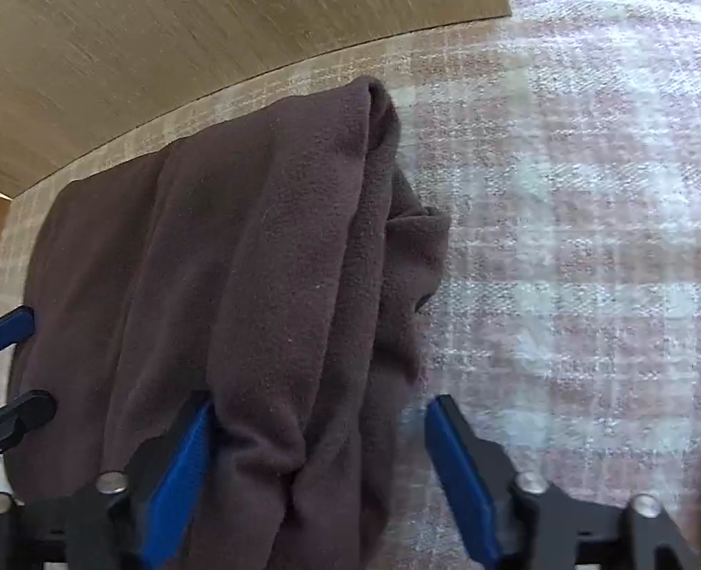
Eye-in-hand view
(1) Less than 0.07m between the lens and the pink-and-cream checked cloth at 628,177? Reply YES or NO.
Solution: NO
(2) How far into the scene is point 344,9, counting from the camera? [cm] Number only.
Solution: 17.5
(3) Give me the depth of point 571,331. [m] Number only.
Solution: 0.118
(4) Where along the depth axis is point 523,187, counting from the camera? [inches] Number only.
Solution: 5.3
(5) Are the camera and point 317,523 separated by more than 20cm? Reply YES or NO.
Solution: NO
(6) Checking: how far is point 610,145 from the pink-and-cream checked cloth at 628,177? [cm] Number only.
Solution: 1.3
